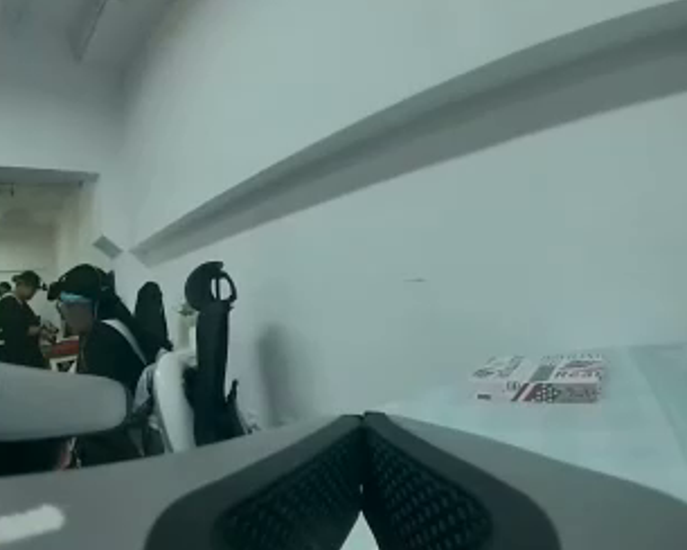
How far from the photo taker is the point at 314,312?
4.482 ft

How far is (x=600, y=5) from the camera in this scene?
50.6 centimetres

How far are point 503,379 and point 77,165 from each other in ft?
10.440

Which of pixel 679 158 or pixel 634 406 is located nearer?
pixel 634 406

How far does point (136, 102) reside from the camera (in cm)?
227.5

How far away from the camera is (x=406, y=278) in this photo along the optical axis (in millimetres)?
1079

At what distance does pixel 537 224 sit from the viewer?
804mm

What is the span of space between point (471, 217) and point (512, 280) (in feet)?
0.700

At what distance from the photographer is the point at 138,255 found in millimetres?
2579

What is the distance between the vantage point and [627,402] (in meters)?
0.435

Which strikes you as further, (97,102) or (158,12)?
(97,102)

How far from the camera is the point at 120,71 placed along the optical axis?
252.5 cm

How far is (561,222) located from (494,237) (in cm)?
18.7

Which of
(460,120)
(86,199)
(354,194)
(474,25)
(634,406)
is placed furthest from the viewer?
(86,199)

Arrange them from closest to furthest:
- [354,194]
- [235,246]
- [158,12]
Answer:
[354,194], [235,246], [158,12]

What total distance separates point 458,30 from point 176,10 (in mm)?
2141

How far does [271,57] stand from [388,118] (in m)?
0.627

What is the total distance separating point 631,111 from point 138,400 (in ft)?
5.456

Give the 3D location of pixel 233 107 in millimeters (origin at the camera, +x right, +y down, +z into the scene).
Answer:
(-502, -742, 1389)

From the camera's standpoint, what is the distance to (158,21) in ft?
6.685

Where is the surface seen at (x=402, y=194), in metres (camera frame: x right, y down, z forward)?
(0.189, -0.259, 1.069)

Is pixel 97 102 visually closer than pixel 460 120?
No

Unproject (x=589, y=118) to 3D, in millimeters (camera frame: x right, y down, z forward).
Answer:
(620, -394, 687)
